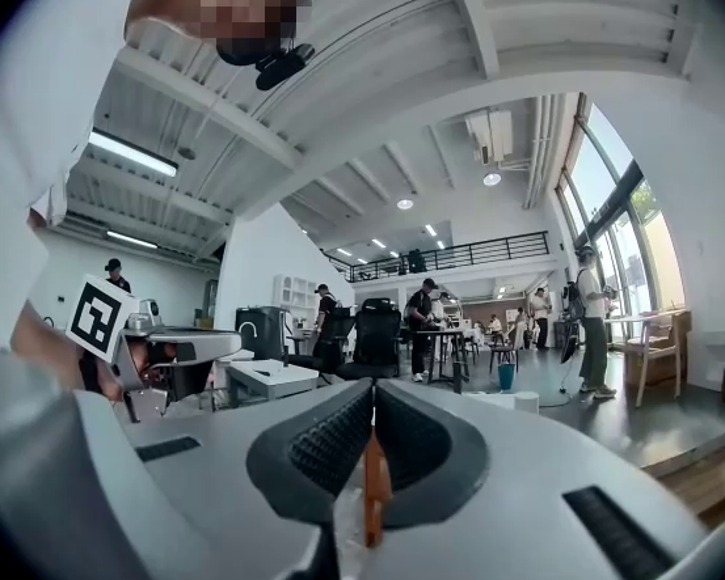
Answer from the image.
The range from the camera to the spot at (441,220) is 758cm.
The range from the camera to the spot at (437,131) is 472cm.
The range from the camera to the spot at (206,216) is 283cm.
